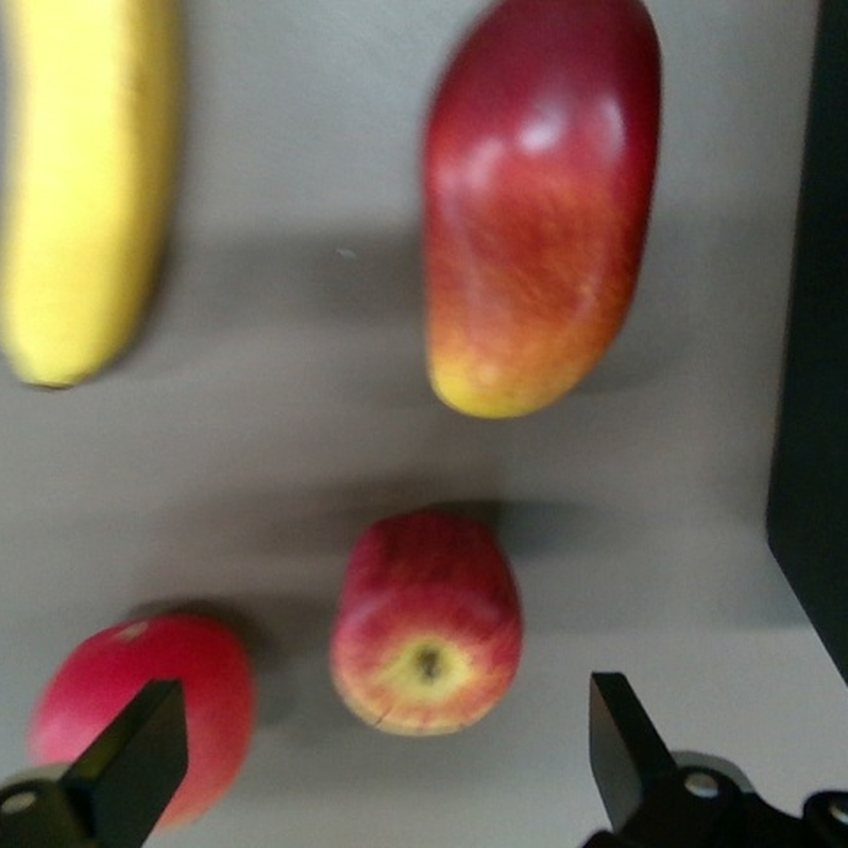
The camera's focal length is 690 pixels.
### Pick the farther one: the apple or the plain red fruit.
plain red fruit

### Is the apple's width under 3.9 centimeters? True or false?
False

